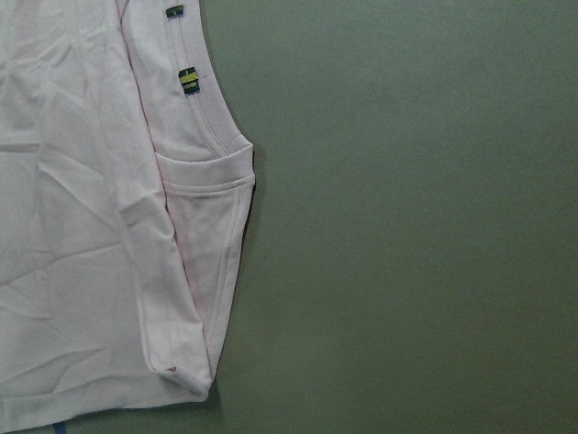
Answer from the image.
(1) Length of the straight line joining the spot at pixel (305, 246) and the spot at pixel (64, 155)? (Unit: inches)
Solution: 7.5 inches.
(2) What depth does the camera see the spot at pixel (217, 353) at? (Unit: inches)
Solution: 10.7 inches.
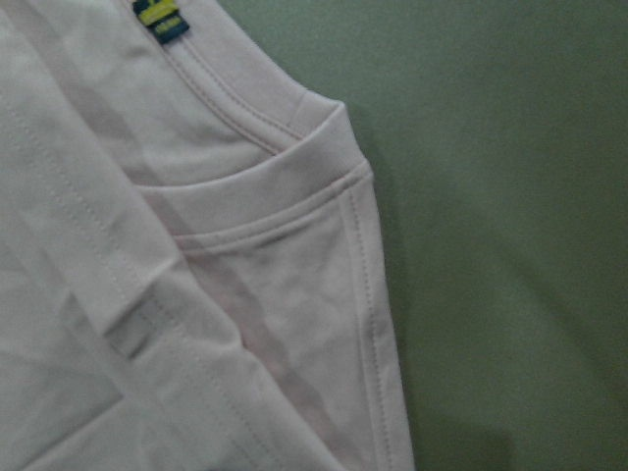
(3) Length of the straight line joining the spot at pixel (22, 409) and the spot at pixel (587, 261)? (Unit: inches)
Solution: 7.3 inches.
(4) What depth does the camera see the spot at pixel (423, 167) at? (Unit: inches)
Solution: 5.7 inches.
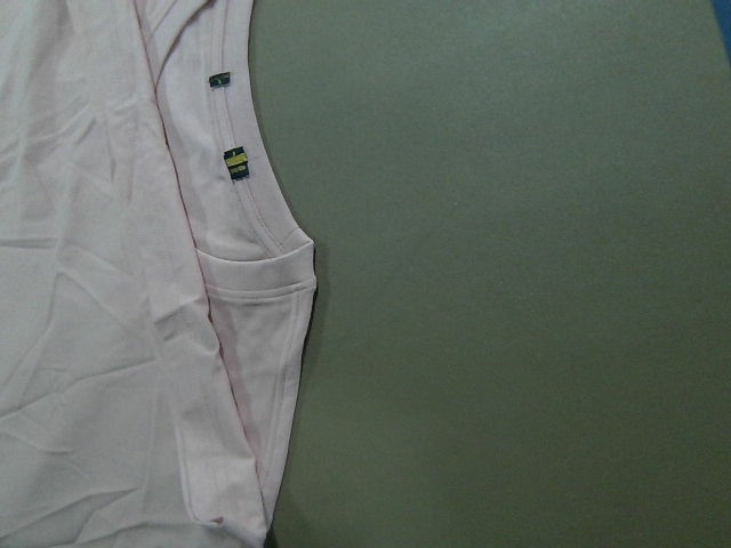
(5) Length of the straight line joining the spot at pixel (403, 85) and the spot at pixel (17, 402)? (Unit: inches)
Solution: 11.5 inches.
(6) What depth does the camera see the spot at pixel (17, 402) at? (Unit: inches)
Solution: 12.4 inches.
